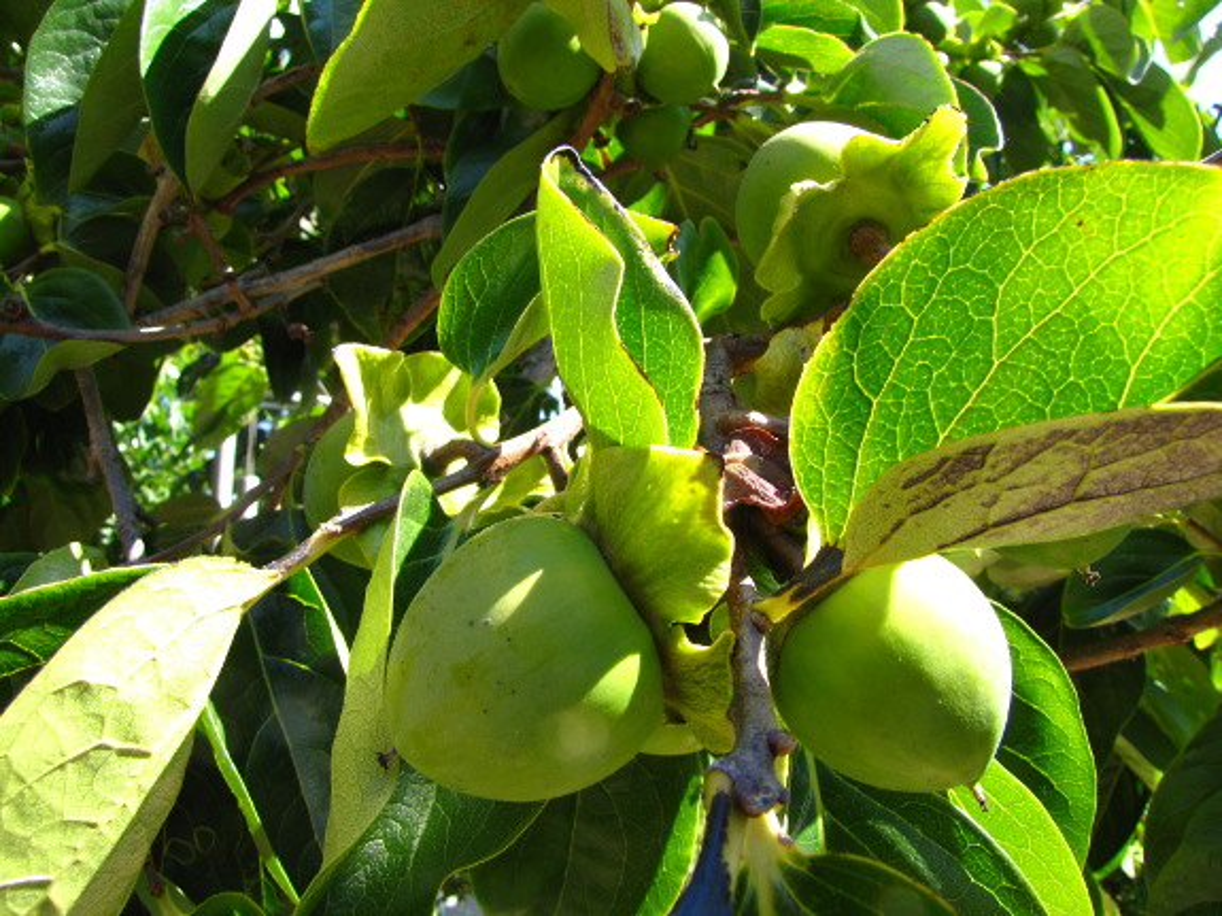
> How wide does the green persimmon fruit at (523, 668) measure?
48 mm
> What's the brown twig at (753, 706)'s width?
7 mm
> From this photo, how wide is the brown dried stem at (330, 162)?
5 mm
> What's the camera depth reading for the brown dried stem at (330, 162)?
641 mm
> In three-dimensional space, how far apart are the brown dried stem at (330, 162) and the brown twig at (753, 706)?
416 mm
